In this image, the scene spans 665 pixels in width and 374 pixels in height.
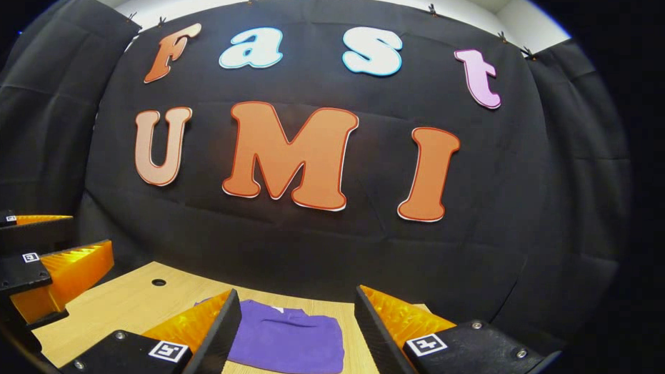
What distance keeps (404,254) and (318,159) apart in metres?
0.427

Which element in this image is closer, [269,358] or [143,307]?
[269,358]

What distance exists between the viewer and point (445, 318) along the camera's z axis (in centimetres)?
72.2

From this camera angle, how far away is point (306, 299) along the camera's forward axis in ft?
2.321

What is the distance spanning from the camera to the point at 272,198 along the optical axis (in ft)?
2.036

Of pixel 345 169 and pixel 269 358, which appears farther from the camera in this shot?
pixel 345 169

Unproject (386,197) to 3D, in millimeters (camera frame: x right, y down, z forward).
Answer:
(154, 33, 635)

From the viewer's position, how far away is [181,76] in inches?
22.83

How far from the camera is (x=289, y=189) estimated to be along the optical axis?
61.5cm

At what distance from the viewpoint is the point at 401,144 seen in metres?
0.614

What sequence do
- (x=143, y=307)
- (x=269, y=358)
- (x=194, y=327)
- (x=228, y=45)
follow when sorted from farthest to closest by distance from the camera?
(x=228, y=45) → (x=143, y=307) → (x=269, y=358) → (x=194, y=327)

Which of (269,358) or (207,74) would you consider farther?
(207,74)

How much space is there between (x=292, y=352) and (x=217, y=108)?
2.559 feet

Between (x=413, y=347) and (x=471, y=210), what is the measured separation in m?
0.726

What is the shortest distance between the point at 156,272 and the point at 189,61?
0.904m

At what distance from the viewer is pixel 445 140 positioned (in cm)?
61.6

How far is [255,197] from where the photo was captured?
2.034 ft

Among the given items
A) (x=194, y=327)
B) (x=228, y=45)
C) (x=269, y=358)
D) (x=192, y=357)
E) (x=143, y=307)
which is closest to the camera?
(x=192, y=357)

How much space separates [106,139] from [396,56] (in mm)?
1136

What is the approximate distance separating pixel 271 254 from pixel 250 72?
651 mm

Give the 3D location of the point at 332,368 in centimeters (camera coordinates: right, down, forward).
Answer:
(2.8, 44.9, 35.5)

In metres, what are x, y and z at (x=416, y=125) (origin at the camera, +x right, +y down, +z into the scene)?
(0.246, -0.198, 0.609)

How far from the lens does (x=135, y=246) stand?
2.122 ft
